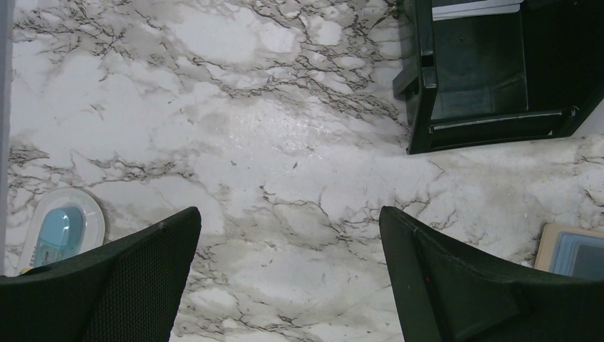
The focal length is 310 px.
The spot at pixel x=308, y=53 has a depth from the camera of 26.7 cm.
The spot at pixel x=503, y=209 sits 26.3 cm from the camera.
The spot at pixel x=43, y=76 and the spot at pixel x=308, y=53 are 24.6 cm apart.
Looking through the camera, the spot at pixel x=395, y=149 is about 26.7 cm away.
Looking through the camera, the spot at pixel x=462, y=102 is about 25.8 cm away.
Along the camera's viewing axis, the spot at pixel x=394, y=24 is 26.1 cm out.
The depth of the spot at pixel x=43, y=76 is 28.4 cm.
